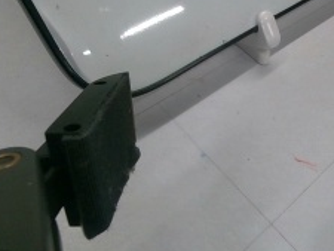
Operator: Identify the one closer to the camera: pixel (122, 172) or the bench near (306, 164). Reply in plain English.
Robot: That would be pixel (122, 172).
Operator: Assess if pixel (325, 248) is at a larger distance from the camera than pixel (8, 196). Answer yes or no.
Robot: Yes.
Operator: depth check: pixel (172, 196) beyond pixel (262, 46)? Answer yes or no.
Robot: No.
